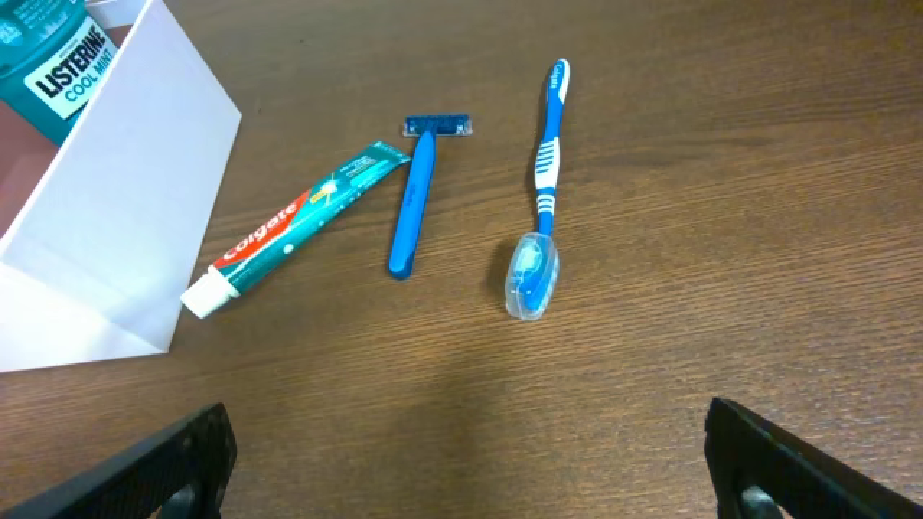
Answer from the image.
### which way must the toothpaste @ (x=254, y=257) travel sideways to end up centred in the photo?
Right.

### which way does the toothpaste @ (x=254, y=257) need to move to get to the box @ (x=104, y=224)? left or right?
Left.

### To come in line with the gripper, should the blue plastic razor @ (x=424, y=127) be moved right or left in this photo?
Right.

